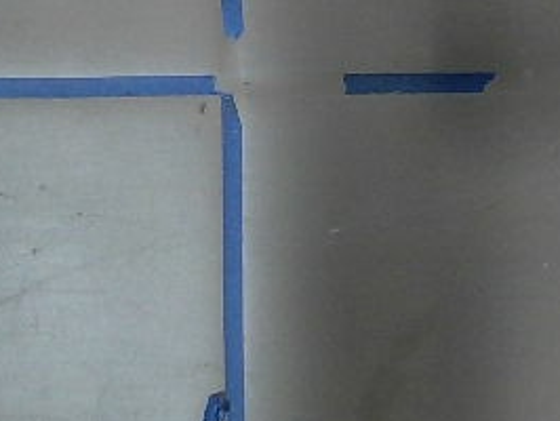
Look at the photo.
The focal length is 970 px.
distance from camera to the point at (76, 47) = 48 cm
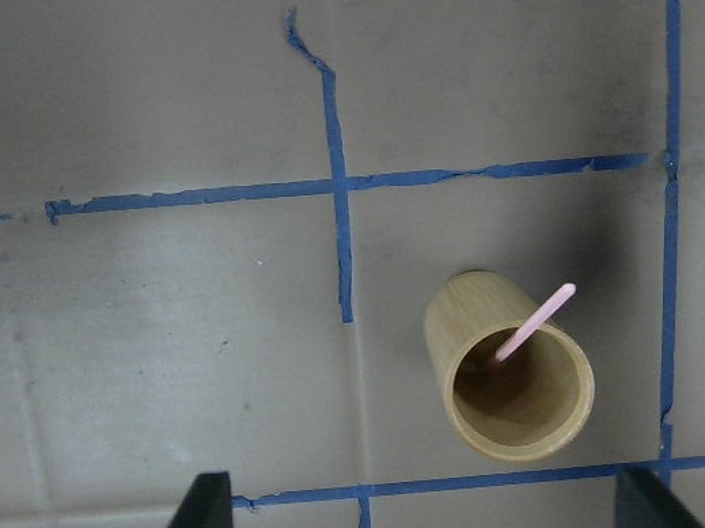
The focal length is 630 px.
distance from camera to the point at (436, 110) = 43 cm
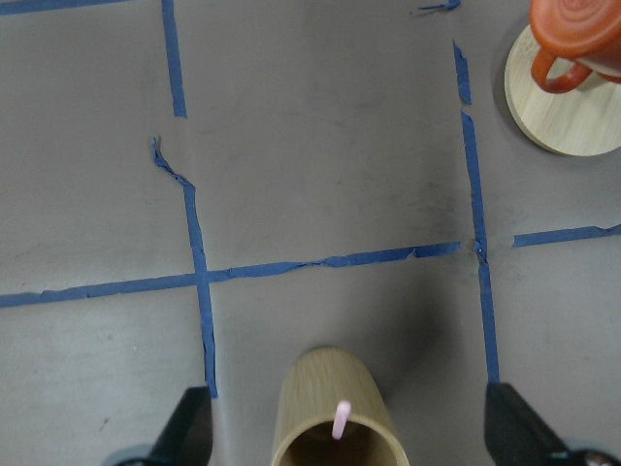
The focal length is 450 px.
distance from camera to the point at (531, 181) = 38 cm
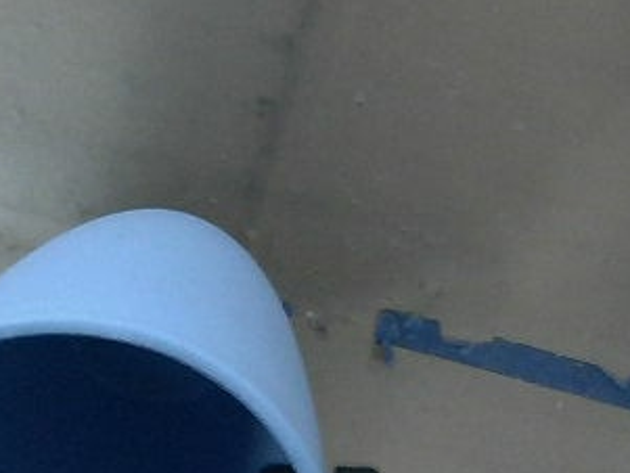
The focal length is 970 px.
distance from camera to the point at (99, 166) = 27 cm
